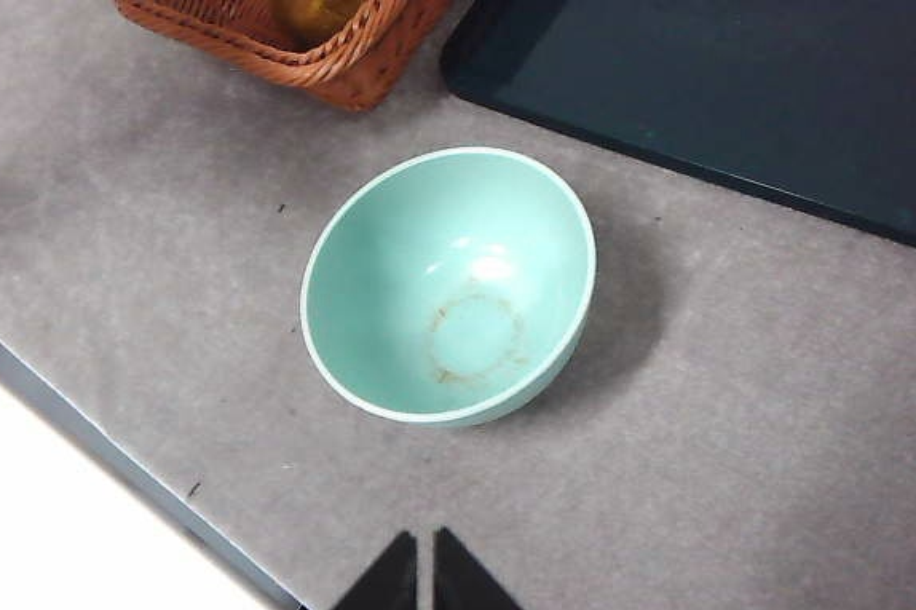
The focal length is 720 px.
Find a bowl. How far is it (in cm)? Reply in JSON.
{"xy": [449, 286], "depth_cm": 33.1}
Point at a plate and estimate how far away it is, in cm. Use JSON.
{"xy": [728, 96], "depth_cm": 32.6}
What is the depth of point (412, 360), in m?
0.319
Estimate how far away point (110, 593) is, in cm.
34.1
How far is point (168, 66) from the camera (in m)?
0.469
